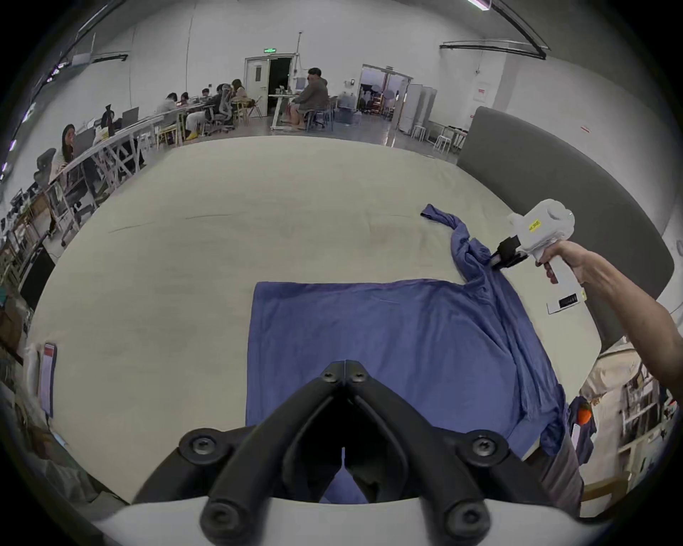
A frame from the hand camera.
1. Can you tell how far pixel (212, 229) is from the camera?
Roughly 37 cm
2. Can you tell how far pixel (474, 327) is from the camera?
Roughly 29 cm
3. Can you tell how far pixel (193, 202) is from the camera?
Roughly 43 cm
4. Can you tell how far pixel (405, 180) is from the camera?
Roughly 70 cm
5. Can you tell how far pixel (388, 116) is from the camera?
Roughly 618 cm
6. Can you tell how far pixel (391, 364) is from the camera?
Roughly 24 cm
